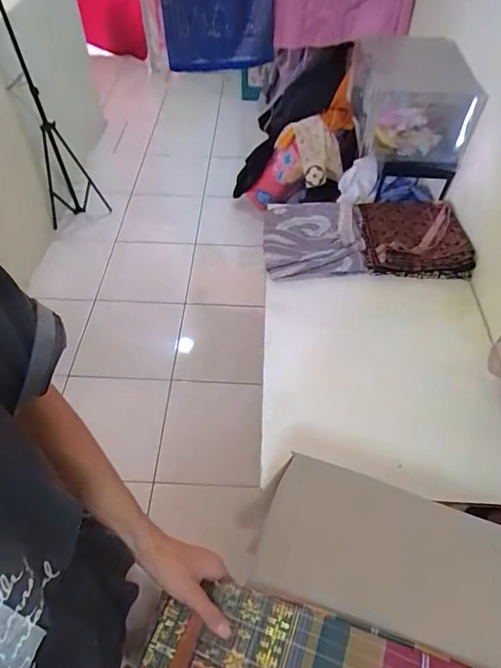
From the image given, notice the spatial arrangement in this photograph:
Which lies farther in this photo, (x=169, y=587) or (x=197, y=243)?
(x=197, y=243)

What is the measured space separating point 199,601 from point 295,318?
65.5 cm

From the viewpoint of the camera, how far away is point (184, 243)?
2384mm

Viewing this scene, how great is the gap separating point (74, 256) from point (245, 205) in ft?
3.07

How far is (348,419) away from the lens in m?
0.90

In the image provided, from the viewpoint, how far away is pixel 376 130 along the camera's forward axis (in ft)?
4.17

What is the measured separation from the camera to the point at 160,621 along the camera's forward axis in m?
0.54

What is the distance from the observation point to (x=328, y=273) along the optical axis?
43.82 inches

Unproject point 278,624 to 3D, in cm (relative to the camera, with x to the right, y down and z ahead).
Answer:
(3.3, 34.0, 52.4)

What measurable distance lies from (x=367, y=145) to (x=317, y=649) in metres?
1.23

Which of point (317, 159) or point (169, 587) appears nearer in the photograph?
point (169, 587)

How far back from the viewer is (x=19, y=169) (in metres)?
1.93

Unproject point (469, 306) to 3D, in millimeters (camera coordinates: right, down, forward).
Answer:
(519, -65, 1061)

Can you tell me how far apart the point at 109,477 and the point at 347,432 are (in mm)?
517

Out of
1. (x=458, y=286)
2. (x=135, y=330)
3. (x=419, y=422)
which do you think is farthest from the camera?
(x=135, y=330)

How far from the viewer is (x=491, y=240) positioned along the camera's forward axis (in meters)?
1.14

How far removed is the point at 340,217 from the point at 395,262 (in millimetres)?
203

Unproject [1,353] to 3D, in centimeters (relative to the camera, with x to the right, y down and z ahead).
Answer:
(-19.3, 1.5, 34.7)

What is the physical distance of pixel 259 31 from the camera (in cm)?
182.9

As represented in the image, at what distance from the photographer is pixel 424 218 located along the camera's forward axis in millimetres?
1224

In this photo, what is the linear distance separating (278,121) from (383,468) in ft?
6.11

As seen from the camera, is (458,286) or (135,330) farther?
(135,330)

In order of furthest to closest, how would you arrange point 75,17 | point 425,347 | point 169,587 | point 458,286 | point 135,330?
point 75,17, point 135,330, point 458,286, point 425,347, point 169,587
